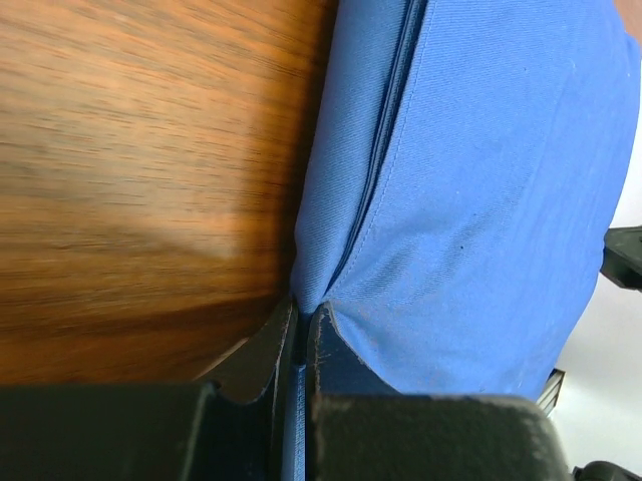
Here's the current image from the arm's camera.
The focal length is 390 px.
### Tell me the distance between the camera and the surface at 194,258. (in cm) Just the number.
11.8

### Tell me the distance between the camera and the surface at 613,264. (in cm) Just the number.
40.6

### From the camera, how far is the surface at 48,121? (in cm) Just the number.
8.5

